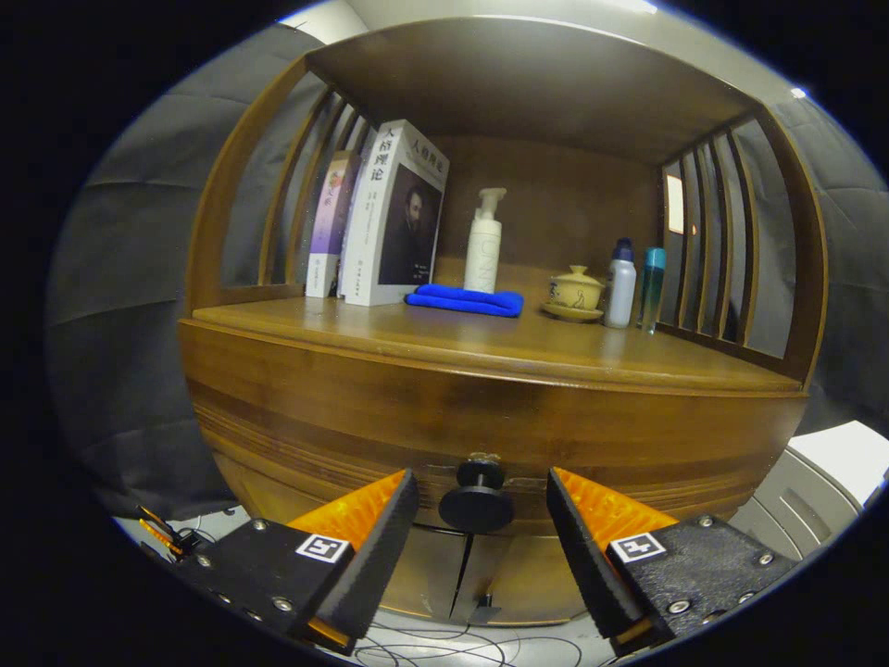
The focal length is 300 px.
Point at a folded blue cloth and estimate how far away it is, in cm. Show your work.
Position in the image: (465, 299)
Edge pixels: (410, 293), (522, 306)
Apparent size = √((522 - 410)² + (306 - 293)²) = 113 px
True size ≈ 13.7 cm
Depth = focal length × true size / apparent size = 300 × 13.7 / 113 = 36.4 cm
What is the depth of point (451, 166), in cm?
44.8
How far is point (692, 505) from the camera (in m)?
0.17
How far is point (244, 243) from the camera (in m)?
0.62
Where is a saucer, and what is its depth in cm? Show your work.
Position in the image: (574, 314)
Edge pixels: (543, 308), (599, 317)
Apparent size = √((599 - 543)² + (317 - 308)²) = 57 px
True size ≈ 7.6 cm
Depth = focal length × true size / apparent size = 300 × 7.6 / 57 = 40.0 cm
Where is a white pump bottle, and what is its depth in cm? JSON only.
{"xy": [484, 243], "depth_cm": 38.6}
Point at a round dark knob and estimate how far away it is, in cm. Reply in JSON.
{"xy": [477, 503], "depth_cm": 12.4}
